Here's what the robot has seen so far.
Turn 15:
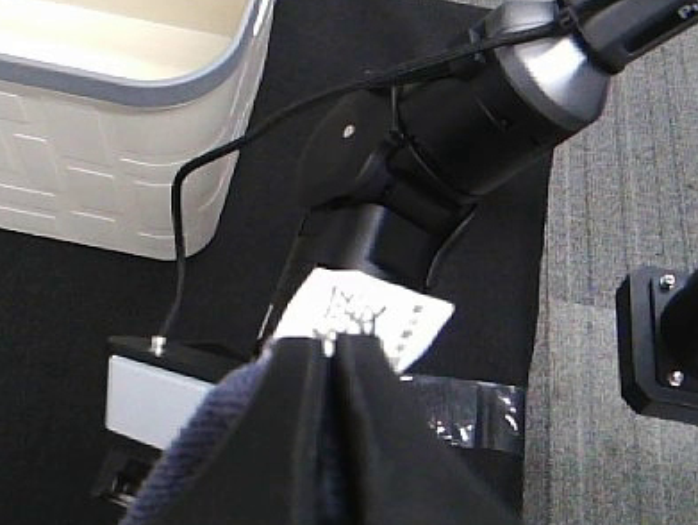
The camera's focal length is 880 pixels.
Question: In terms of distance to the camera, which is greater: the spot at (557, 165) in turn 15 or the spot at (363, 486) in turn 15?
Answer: the spot at (557, 165) in turn 15

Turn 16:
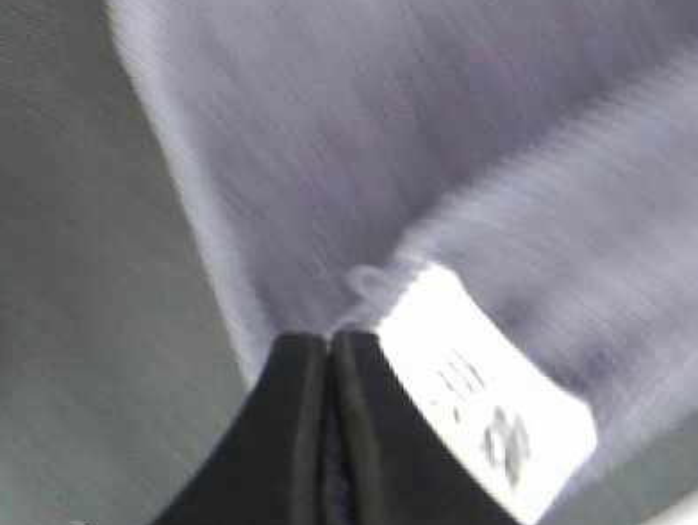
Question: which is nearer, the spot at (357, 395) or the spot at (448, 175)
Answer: the spot at (357, 395)

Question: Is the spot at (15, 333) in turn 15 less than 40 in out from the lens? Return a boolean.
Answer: true

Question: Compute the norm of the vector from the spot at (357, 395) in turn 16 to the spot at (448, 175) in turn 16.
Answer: 7.6 in

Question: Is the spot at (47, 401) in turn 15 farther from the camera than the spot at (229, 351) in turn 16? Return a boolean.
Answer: true

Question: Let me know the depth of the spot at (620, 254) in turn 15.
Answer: 58.5 in

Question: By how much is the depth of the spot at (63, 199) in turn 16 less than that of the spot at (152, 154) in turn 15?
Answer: 7.3 in

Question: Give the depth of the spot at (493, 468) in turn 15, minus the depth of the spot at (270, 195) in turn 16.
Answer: 10.9 in

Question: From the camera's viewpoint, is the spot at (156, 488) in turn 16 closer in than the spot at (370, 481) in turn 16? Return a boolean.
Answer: false

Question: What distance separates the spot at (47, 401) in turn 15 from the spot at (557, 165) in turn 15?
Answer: 46.6 in

